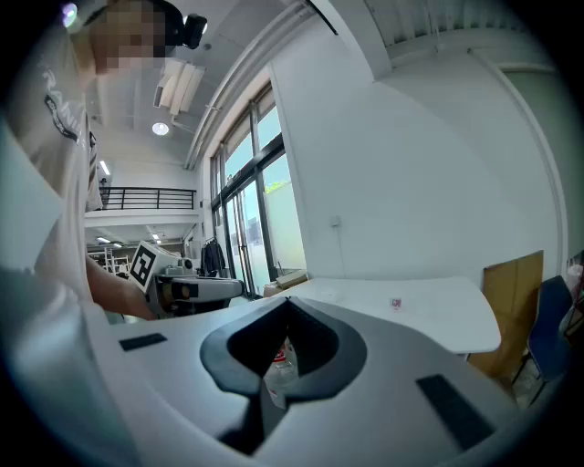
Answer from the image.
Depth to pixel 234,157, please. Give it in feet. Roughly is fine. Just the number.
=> 10
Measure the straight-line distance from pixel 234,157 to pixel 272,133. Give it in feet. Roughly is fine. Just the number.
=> 5
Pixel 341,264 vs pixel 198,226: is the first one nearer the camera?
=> yes
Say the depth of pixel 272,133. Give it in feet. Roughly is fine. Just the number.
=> 7
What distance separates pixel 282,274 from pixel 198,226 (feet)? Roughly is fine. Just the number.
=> 13
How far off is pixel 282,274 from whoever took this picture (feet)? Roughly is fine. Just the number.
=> 7
